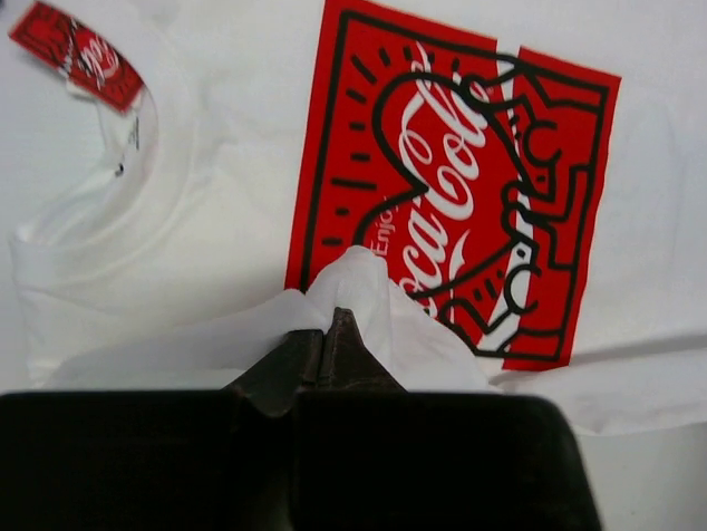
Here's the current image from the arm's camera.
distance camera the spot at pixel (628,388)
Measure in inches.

16 inches, roughly.

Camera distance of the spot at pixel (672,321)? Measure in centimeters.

Maybe 42 centimeters.

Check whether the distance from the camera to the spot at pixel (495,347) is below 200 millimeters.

No

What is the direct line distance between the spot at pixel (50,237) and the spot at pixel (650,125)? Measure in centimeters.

Roughly 47 centimeters in a straight line.

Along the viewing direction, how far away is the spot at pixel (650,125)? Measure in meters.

Close to 0.38 meters.

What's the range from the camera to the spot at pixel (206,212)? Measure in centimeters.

The spot at pixel (206,212) sits about 29 centimeters away.

